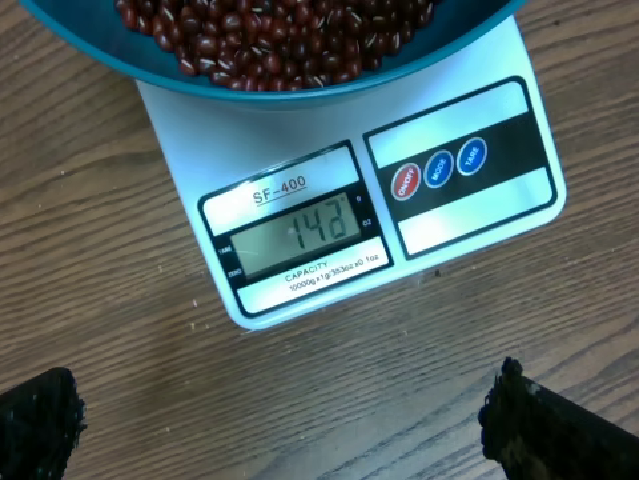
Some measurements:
Query: State the lateral offset of the scale at x=465, y=228 with respect to the gripper tips.
A) 7.4 cm to the left B) 7.4 cm to the right
Result: B)
Query: gripper pushed 4 cm where it points... still short of the scale at x=465, y=228?
A) No B) Yes
Result: B)
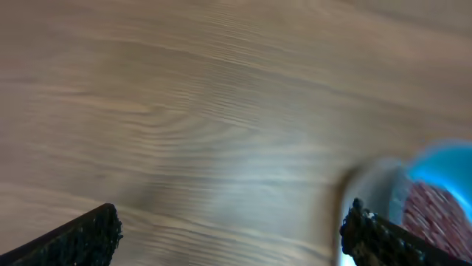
Query: State the lateral offset of the bowl at x=442, y=159 with respect to the gripper tips.
A) 21.4 cm to the right B) 21.4 cm to the left
Result: A)
Query: gripper pushed 6 cm where it points... still short of the bowl at x=442, y=159?
A) No B) Yes
Result: B)
